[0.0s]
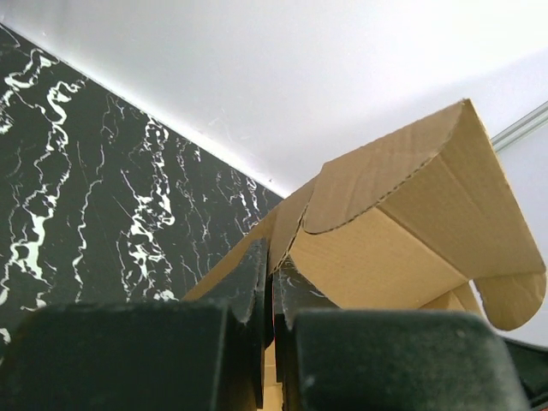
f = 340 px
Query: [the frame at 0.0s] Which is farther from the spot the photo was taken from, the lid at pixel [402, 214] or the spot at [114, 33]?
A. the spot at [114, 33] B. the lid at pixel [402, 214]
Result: A
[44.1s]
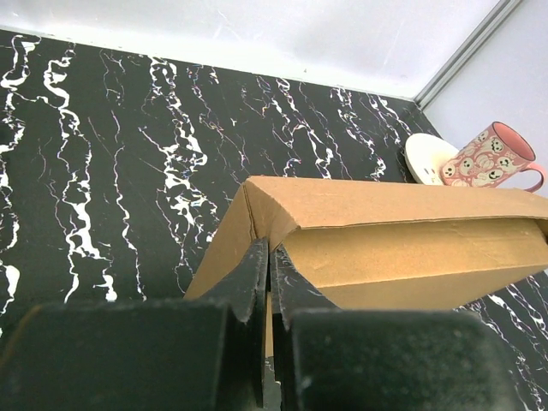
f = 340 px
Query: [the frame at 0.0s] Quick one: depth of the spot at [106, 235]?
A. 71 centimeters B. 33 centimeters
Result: B
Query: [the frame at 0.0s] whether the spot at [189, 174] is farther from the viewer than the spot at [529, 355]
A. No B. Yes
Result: B
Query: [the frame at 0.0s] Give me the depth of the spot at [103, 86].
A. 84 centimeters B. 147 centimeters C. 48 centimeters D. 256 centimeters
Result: C
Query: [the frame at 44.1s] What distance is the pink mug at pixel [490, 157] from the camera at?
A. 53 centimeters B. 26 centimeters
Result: A
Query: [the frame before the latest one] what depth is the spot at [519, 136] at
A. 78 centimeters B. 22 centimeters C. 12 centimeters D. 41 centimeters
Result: A
